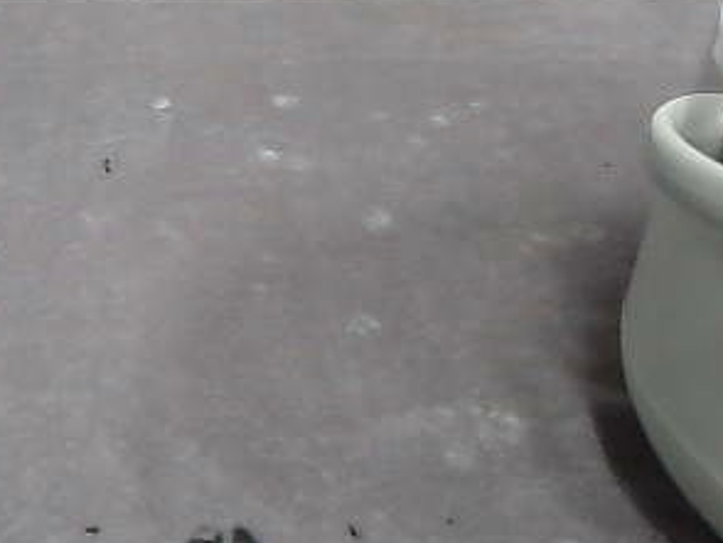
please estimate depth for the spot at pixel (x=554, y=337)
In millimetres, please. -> 405
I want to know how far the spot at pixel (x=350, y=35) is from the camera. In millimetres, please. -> 695
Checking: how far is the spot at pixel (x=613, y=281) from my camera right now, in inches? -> 17.5
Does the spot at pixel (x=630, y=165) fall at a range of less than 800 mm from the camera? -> Yes
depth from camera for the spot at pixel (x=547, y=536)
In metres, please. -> 0.314
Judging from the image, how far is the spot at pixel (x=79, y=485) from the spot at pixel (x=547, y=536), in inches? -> 5.2
